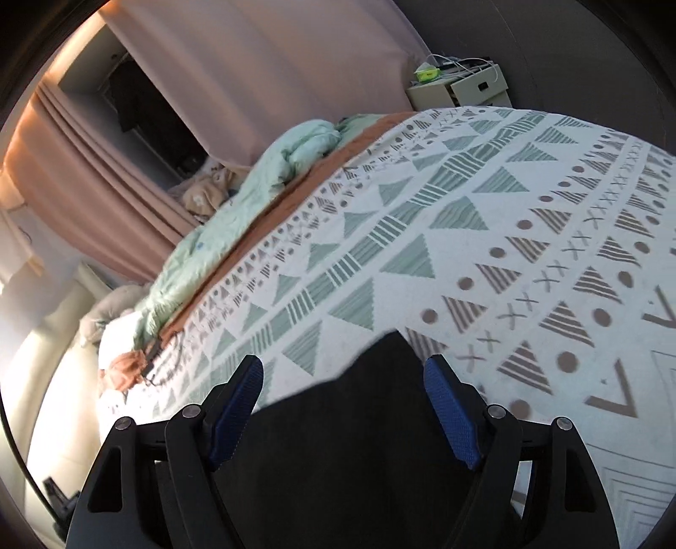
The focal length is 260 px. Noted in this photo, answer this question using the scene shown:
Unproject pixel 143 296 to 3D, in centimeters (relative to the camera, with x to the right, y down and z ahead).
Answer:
(-120.9, 3.7, 124.6)

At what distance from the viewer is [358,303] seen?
30.2cm

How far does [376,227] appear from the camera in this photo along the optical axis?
14.86 inches

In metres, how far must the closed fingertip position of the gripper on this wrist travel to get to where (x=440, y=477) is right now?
0.108

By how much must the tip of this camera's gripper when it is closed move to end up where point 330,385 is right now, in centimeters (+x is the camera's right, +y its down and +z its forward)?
(-1.3, 5.7, 11.3)

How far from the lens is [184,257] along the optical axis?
3.701 ft

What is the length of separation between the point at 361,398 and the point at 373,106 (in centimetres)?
144.6

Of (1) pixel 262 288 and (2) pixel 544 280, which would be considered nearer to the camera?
(2) pixel 544 280

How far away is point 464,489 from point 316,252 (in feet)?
1.312

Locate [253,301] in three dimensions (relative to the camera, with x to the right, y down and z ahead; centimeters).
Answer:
(-17.2, 2.2, 48.7)

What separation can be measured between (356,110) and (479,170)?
1.187 metres

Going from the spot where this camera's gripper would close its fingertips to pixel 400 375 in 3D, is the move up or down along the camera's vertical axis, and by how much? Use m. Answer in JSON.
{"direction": "down", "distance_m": 0.034}

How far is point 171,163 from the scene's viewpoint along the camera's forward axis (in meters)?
1.359

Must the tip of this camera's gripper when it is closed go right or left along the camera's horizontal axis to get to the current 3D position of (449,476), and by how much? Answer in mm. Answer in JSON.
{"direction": "right", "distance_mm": 69}

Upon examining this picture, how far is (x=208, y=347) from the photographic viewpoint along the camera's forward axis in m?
0.489

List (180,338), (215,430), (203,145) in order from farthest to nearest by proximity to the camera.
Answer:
(203,145), (180,338), (215,430)

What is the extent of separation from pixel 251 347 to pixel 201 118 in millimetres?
1252

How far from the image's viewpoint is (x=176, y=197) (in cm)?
123.8

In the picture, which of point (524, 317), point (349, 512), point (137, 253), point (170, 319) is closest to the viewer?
point (349, 512)

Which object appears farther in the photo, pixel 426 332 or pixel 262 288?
pixel 262 288

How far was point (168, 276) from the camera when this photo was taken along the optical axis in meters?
1.091

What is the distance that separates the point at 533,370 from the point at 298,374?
240 millimetres

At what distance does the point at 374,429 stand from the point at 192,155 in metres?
1.921

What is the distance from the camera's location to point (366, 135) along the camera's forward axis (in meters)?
0.741

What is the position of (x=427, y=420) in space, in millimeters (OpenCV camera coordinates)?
(62, 95, 165)

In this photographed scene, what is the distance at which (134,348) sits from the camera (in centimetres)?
83.6

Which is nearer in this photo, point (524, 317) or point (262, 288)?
point (524, 317)
